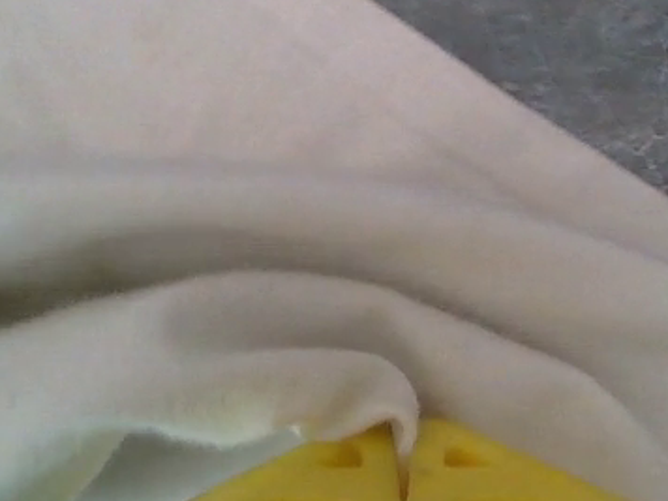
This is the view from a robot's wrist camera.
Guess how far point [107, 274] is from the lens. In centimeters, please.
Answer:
17.9 centimeters from the camera.
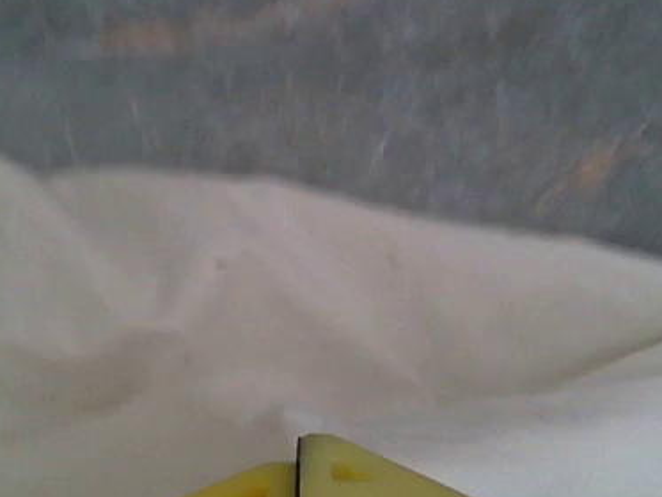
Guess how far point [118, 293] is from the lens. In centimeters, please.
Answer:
21.5 centimeters from the camera.
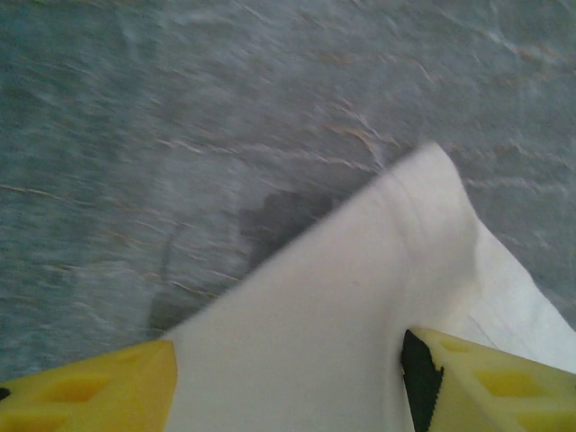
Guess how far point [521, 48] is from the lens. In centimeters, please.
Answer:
11.0 centimeters from the camera.
